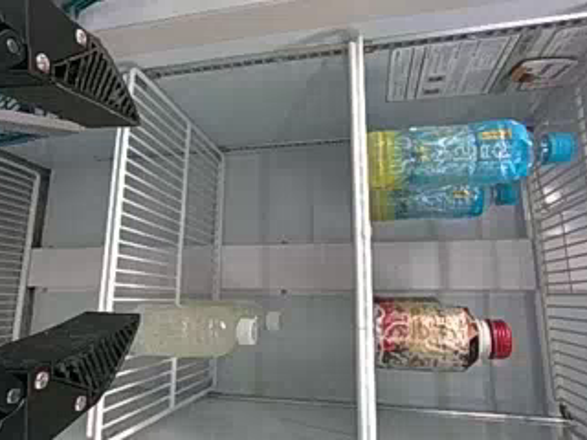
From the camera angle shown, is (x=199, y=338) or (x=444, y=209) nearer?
(x=199, y=338)

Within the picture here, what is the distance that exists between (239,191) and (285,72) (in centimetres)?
33.1

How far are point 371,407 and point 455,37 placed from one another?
1.327ft

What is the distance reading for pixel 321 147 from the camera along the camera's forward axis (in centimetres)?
79.0

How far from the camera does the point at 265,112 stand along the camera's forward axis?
0.641 metres

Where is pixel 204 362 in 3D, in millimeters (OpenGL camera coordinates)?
(-166, -263, -731)

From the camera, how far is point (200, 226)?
78.4cm

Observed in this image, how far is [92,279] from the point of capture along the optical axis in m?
0.808

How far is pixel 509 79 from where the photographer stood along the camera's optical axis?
0.545m

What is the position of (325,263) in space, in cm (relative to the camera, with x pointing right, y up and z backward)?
(5.7, -7.8, -73.1)

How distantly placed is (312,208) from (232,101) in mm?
270

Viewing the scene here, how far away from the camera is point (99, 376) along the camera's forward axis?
0.446 feet

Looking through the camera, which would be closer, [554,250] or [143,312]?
[143,312]

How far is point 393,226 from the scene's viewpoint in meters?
0.740

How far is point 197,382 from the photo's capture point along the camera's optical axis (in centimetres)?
68.1

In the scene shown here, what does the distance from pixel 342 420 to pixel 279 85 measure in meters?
0.488

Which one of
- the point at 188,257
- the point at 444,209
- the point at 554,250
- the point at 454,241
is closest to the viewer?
the point at 444,209

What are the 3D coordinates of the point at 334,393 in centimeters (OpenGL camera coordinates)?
(7.2, -30.5, -70.5)

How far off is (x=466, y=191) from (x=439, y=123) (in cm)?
17.8

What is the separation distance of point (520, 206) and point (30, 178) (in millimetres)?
1012

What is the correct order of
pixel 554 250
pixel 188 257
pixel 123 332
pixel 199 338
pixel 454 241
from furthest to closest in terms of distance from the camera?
pixel 188 257 > pixel 454 241 > pixel 554 250 > pixel 199 338 > pixel 123 332

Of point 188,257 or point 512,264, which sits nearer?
point 512,264

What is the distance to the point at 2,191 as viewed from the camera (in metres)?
0.809
